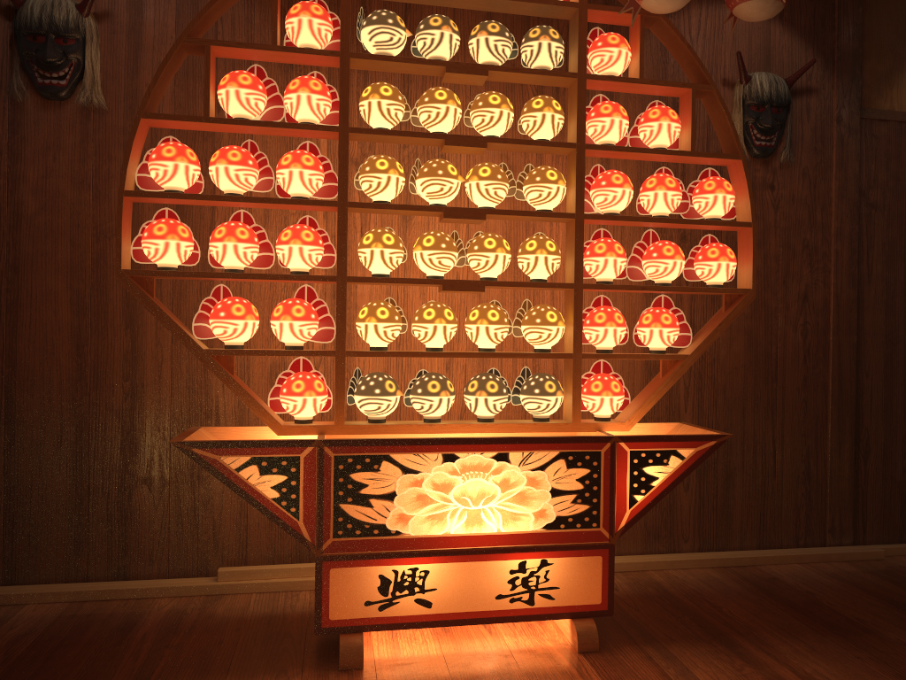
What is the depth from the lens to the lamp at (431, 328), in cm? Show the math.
Opposite edges: (450, 308), (419, 341)
True span parallel to the image plane ≈ 14.0 cm
Span in pixels = √((450 - 419)² + (341 - 308)²) = 45 px
Focal length ≈ 780 px
Distance = focal length · true span / span in pixels = 780 · 14.0 / 45 = 242.7 cm
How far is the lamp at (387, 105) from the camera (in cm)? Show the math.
Opposite edges: (358, 105), (409, 105)
True span parallel to the image plane ≈ 15.4 cm
Span in pixels = 409 - 358 = 51 px
Distance = focal length · true span / span in pixels = 780 · 15.4 / 51 = 235.5 cm
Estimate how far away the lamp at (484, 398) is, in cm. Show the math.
Opposite edges: (473, 377), (499, 412)
True span parallel to the image plane ≈ 13.8 cm
Span in pixels = √((499 - 473)² + (412 - 377)²) = 44 px
Distance = focal length · true span / span in pixels = 780 · 13.8 / 44 = 244.6 cm
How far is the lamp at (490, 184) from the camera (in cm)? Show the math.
Opposite edges: (464, 185), (515, 185)
True span parallel to the image plane ≈ 16.3 cm
Span in pixels = 515 - 464 = 51 px
Distance = focal length · true span / span in pixels = 780 · 16.3 / 51 = 249.3 cm
